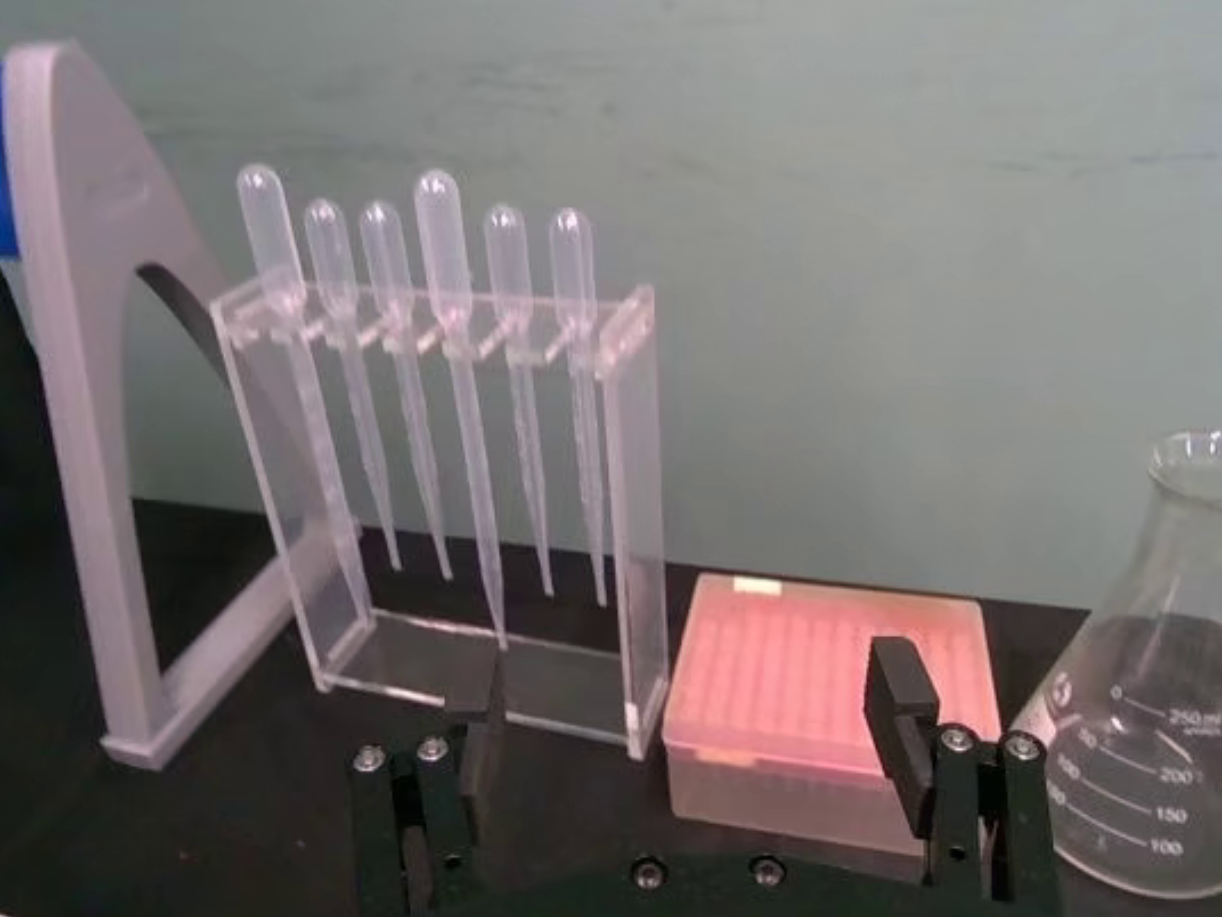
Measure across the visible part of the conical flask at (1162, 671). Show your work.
Physical size ≈ 15.6 cm
Edges: (1134, 893), (1194, 431)
Apparent size = √((1194 - 1134)² + (893 - 431)²) = 466 px
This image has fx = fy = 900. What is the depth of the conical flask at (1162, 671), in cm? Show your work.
Distance from the camera = focal length × physical size / apparent size = 900 × 15.6 / 466 = 30.1 cm
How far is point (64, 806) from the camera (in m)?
0.359
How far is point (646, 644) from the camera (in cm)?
36.0
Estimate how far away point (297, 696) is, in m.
0.403
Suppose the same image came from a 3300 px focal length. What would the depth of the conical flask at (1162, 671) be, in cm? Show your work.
Distance from the camera = focal length × physical size / apparent size = 3300 × 15.6 / 466 = 110.5 cm
